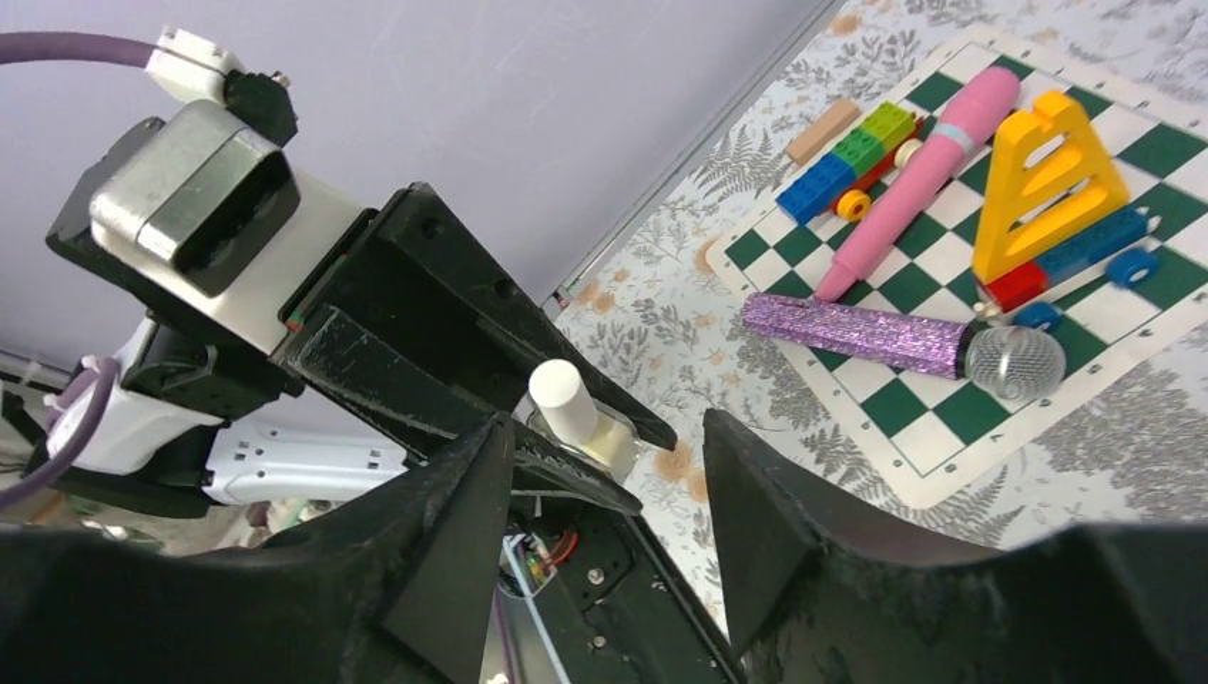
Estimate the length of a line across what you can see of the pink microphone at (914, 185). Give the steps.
True size ≈ 23.6 cm
Endpoints: (820, 300), (1009, 70)
Apparent size = √((1009 - 820)² + (300 - 70)²) = 298 px
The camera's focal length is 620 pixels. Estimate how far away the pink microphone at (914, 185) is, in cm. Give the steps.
Depth = focal length × true size / apparent size = 620 × 23.6 / 298 = 49.1 cm
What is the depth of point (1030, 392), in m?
0.397
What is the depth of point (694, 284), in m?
0.644
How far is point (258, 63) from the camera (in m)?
0.546
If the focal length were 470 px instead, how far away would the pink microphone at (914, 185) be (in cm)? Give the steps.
Depth = focal length × true size / apparent size = 470 × 23.6 / 298 = 37.2 cm
